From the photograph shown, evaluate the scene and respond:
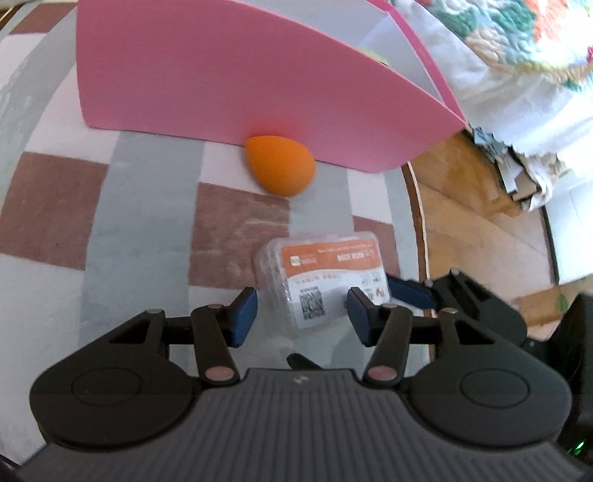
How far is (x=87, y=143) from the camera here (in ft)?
0.44

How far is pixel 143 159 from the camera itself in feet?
0.50

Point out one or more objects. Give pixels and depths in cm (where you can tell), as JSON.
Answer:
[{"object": "checked rug", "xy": [145, 208], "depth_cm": 14.5}, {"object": "white skirt", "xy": [519, 93]}, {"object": "pink box", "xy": [241, 74], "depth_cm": 13.1}, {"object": "orange egg-shaped sponge", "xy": [280, 165], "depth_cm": 18.2}, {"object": "clear plastic case", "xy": [322, 282]}]

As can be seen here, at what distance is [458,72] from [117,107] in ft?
1.38

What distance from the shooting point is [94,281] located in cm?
11.6

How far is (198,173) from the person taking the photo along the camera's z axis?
171 millimetres

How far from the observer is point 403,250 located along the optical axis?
0.26 meters

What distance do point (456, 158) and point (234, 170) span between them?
454mm

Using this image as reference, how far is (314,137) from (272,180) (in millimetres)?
48

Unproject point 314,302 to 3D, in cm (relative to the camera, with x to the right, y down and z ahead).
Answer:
(0.8, 3.8, 14.6)

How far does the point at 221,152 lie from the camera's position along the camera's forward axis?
18.5 cm

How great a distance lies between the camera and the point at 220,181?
17.8cm

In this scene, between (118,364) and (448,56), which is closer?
(118,364)

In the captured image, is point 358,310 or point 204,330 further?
point 358,310

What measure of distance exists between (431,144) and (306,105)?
0.418 feet

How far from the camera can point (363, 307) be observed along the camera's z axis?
114 millimetres

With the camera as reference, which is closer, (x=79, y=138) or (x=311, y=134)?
(x=79, y=138)

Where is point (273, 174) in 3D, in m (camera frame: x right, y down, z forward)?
(-0.017, -0.039, 0.183)
